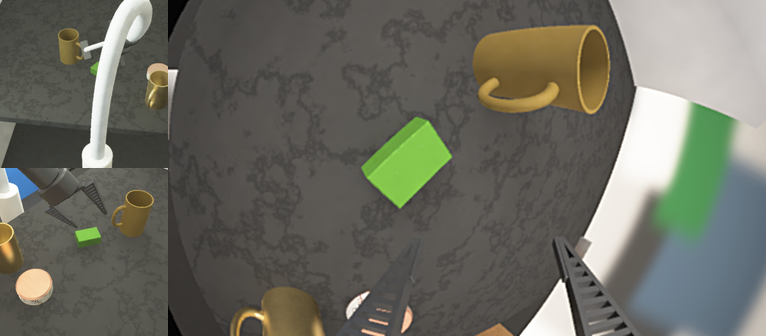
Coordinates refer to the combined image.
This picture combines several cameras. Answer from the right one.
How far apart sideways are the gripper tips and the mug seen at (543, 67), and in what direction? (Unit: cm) right by 4.0 cm
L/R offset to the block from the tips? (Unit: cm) left by 6.5 cm
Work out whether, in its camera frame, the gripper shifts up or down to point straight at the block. up
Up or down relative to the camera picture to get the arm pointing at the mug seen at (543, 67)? up
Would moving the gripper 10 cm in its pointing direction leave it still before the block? no
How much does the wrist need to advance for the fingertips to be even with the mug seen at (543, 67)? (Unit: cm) 7.3 cm
